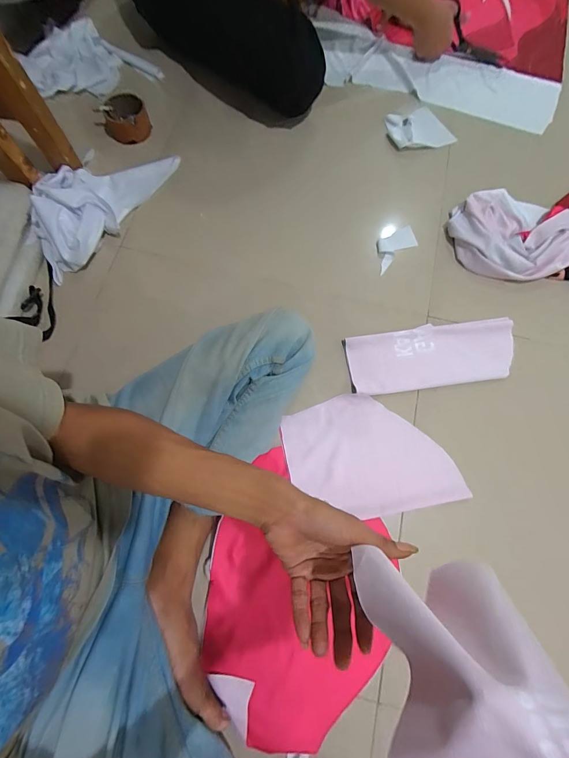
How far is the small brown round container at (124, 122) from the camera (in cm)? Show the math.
Edge pixels: (127, 93), (127, 145)
Real size ~ 10.9 cm
Size in pixels = 145 - 93 = 52 px
Focal length ~ 340 px
Depth = focal length * real size / size in pixels = 340 * 10.9 / 52 = 71.3 cm
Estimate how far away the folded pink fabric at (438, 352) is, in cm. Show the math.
Edge pixels: (347, 366), (513, 343)
Real size ~ 29.4 cm
Size in pixels = sqrt((513 - 347)**2 + (366 - 343)**2) = 168 px
Depth = focal length * real size / size in pixels = 340 * 29.4 / 168 = 59.5 cm
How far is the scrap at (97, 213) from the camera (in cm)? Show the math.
Edge pixels: (54, 283), (179, 157)
Real size ~ 33.5 cm
Size in pixels = sqrt((179 - 54)**2 + (283 - 157)**2) = 177 px
Depth = focal length * real size / size in pixels = 340 * 33.5 / 177 = 64.4 cm
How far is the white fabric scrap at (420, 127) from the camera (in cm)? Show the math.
Edge pixels: (384, 119), (457, 140)
Real size ~ 16.3 cm
Size in pixels = sqrt((457 - 384)**2 + (140 - 119)**2) = 76 px
Depth = focal length * real size / size in pixels = 340 * 16.3 / 76 = 72.9 cm
